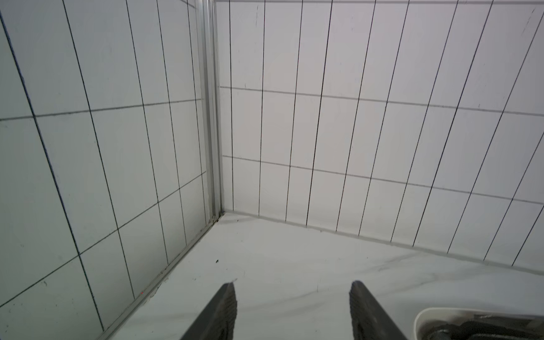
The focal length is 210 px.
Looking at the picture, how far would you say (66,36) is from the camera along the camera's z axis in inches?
9.60

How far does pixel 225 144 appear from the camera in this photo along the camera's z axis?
1.758ft

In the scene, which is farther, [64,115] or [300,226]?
[300,226]

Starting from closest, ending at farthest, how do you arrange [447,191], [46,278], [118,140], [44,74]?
[44,74] → [46,278] → [118,140] → [447,191]

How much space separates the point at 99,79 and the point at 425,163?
22.68 inches

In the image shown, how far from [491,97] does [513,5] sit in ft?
0.443

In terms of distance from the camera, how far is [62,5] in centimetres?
23.7

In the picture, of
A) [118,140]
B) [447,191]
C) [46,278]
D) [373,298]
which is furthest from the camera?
[447,191]

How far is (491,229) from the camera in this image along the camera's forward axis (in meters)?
0.434

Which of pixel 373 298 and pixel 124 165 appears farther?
pixel 124 165

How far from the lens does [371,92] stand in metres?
0.417

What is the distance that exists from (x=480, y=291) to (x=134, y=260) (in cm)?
61.0

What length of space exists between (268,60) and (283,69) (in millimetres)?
38

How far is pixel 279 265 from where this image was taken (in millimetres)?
404

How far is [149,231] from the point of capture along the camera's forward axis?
391 mm

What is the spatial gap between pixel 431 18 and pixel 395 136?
0.660 feet

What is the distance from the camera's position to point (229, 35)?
1.494 feet

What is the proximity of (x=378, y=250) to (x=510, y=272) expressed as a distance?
257 mm

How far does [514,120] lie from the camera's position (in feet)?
1.220

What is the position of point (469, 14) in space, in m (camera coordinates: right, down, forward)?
(0.338, -0.250, 0.342)

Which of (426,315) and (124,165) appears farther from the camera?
(124,165)

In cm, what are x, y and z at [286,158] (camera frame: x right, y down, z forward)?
(3.8, -2.5, 50.5)

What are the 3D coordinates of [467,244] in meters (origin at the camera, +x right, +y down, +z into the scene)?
(0.446, 0.160, 0.455)
